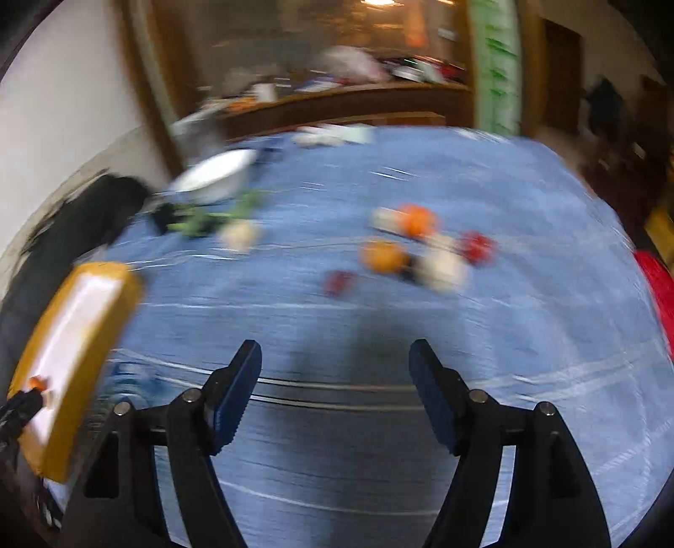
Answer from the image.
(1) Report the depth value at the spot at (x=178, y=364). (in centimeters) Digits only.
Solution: 20.3
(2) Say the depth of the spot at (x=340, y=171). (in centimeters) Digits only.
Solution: 38.8
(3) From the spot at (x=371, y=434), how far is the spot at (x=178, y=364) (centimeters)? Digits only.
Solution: 18.1
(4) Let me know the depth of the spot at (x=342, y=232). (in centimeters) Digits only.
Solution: 28.3
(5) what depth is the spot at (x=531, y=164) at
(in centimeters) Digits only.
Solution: 31.5
